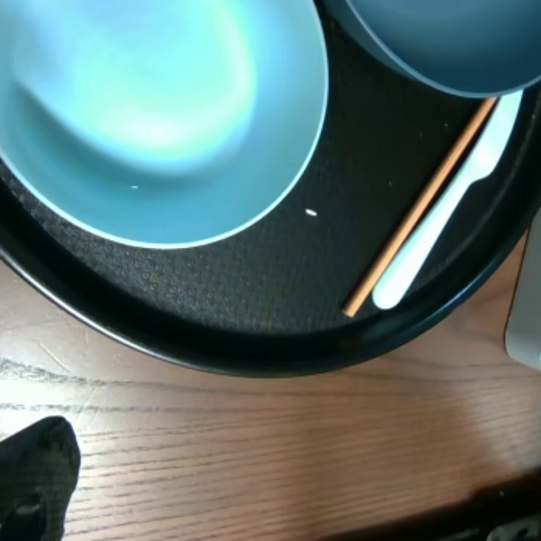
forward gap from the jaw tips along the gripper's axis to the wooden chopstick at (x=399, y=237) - 20 centimeters.
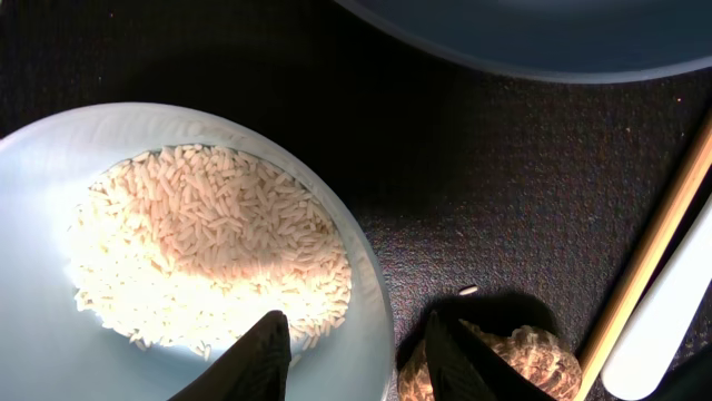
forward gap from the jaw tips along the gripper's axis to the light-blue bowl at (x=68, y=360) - 1 centimeter.
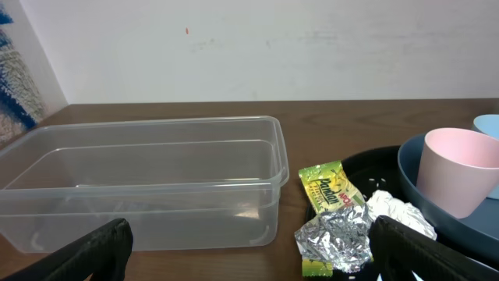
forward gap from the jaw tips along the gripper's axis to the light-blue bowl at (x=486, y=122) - 21 centimeters.
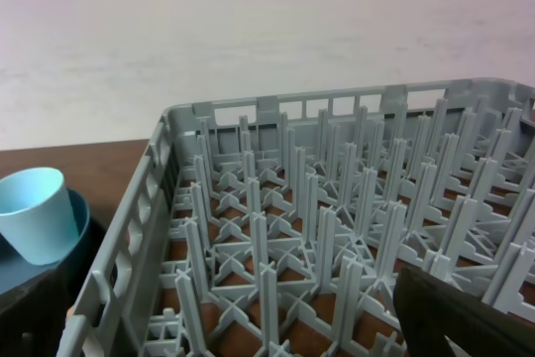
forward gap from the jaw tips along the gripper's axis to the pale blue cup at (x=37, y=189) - 23 centimeters.
